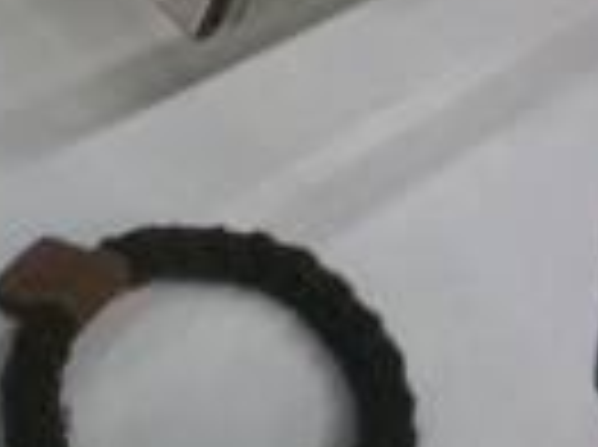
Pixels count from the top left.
> how far apart point x=299, y=266 and point x=445, y=25
I need it in m. No need to be exact.
0.08
> what is distance of point x=57, y=102 to the camera
I need it in m. No need to be exact.
0.18
> Am I right that point x=299, y=266 is closer to the camera than point x=344, y=6, or not?
Yep
> Say how far point x=216, y=399 is from point x=344, y=6. I need it in m. No need to be exact.
0.10
> Could you estimate how far point x=445, y=25 is from the camera? I need it in m. No need to be exact.
0.22
> Is point x=139, y=102 nearer the camera than point x=216, y=399, or is it the reverse?
point x=216, y=399
